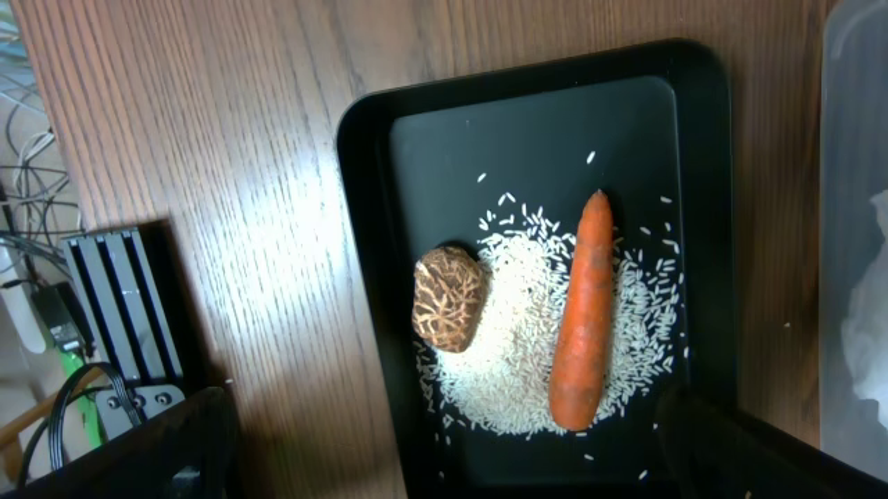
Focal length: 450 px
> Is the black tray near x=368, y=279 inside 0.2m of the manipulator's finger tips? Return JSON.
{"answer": true}
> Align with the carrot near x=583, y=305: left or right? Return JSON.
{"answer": "right"}
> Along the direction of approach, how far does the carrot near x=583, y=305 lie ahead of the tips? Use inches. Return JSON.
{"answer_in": 5.5}
